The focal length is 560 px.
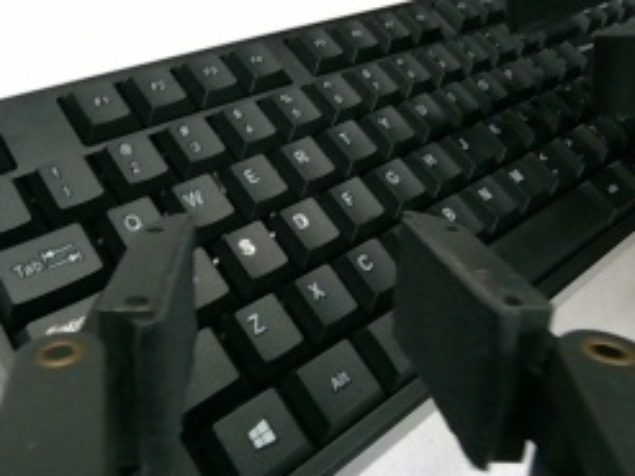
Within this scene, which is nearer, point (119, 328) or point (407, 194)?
point (119, 328)

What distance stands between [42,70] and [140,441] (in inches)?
5.99

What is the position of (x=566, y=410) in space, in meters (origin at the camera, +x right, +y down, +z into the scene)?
(0.027, 0.019, 0.066)

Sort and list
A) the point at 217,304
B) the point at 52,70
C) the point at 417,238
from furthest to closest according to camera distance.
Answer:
the point at 52,70, the point at 217,304, the point at 417,238

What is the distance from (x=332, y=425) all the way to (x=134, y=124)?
0.317ft

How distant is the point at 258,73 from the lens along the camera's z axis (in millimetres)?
178

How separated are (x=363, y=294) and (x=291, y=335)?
0.086 ft

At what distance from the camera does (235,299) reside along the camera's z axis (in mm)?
138

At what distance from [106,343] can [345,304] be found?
8.3 centimetres

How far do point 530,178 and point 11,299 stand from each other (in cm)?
16.8

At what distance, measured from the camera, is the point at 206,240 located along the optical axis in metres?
0.145

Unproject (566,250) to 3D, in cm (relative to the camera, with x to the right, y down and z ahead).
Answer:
(8.0, 0.4, 19.2)

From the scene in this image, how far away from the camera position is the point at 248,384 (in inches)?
5.10

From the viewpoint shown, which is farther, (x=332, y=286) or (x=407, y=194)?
(x=407, y=194)

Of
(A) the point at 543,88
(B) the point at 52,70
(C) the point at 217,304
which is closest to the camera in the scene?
(C) the point at 217,304

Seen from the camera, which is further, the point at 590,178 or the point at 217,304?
the point at 590,178

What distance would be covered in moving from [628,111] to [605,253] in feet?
0.224

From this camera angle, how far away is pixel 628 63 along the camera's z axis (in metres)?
0.141

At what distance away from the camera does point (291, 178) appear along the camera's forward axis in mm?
165

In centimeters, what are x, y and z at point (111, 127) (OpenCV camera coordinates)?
(-5.7, -3.1, 14.9)

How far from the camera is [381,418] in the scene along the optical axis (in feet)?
0.454

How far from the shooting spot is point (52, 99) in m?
0.148

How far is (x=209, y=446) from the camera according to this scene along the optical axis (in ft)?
0.387
